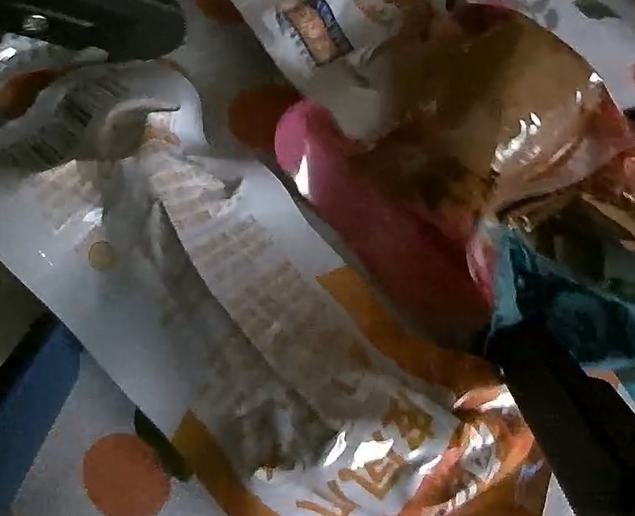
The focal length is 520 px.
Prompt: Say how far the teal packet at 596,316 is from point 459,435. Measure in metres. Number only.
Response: 0.041

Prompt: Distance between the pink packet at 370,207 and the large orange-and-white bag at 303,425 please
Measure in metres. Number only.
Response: 0.049

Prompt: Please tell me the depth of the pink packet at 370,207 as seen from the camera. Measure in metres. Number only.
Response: 0.113

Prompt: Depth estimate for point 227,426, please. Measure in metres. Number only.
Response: 0.098

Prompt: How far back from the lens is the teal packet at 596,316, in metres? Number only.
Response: 0.104

